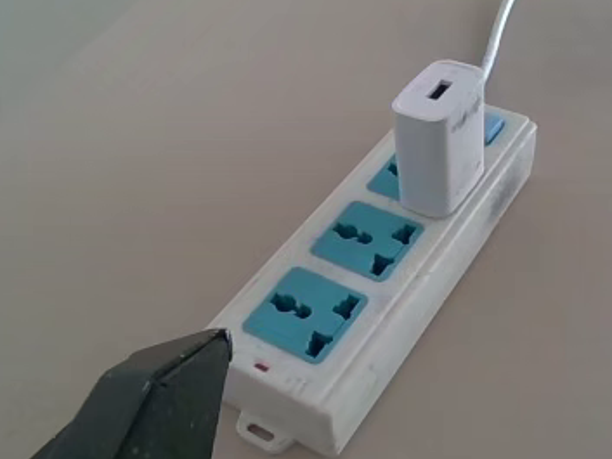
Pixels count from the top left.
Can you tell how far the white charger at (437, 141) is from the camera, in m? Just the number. 0.247
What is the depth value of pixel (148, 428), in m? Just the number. 0.073
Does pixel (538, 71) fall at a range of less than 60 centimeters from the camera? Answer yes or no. Yes.
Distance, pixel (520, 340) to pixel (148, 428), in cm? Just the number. 21.7
